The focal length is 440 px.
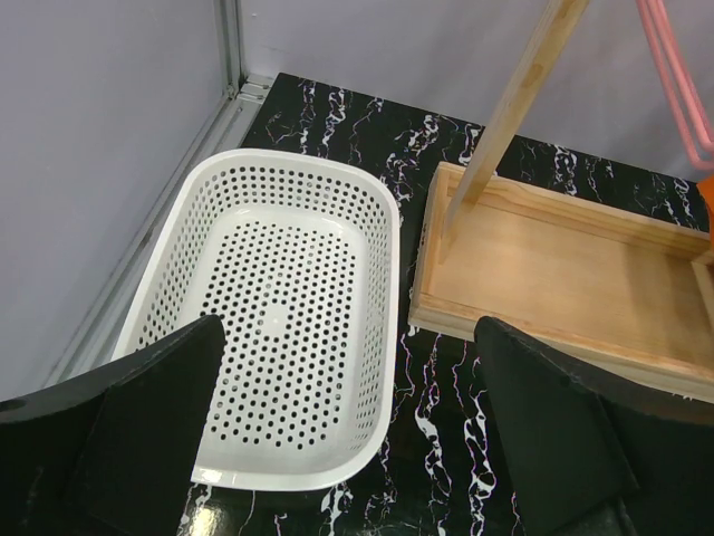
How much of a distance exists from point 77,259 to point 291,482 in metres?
0.340

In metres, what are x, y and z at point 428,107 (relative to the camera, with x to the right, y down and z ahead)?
(0.120, -0.281, 0.742)

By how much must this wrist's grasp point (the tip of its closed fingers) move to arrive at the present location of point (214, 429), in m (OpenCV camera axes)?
(-0.140, 0.136, 0.277)

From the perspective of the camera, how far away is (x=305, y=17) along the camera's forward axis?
0.657 meters

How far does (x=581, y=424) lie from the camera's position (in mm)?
84

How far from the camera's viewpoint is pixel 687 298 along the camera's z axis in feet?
1.976

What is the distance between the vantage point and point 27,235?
1.286 ft

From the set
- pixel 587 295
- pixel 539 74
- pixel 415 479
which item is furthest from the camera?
pixel 587 295

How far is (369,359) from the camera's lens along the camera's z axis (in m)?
0.445

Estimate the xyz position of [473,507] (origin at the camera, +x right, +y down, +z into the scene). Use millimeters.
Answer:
(113, 231, 423)

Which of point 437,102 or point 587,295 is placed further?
point 437,102

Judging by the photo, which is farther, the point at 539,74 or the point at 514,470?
the point at 539,74

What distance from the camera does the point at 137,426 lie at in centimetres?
9.0

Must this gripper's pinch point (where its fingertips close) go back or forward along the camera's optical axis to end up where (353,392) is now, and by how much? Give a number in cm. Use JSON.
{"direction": "forward", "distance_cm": 30.8}

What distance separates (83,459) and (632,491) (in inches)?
3.55

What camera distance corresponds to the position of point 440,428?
0.460m

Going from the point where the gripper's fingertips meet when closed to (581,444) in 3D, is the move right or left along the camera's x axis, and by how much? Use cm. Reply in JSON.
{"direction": "right", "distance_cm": 4.5}

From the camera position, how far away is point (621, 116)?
2.255 ft

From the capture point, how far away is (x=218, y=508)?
1.279 feet

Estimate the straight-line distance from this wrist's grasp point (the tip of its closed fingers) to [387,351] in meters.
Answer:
0.261

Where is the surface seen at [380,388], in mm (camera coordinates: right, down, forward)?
(20, 103, 388)

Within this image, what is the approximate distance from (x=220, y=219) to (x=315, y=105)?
11.22 inches

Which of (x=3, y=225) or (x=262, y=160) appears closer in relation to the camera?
(x=3, y=225)

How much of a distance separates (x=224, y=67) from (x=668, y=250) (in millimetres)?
744

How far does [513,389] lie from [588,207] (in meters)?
0.573

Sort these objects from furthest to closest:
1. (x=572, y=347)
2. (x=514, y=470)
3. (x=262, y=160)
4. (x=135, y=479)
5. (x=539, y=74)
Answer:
(x=262, y=160)
(x=572, y=347)
(x=539, y=74)
(x=514, y=470)
(x=135, y=479)

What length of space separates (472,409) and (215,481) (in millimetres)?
278
